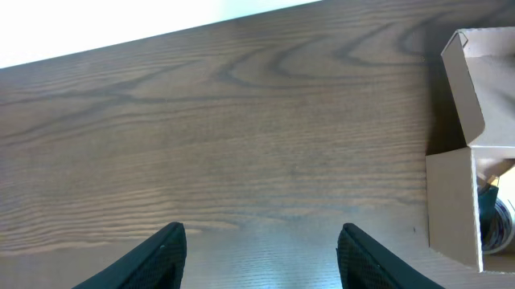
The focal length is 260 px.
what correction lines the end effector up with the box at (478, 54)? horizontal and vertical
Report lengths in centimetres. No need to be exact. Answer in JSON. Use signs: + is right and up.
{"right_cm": 28, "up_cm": 3}
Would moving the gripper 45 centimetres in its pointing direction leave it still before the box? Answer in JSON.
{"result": false}
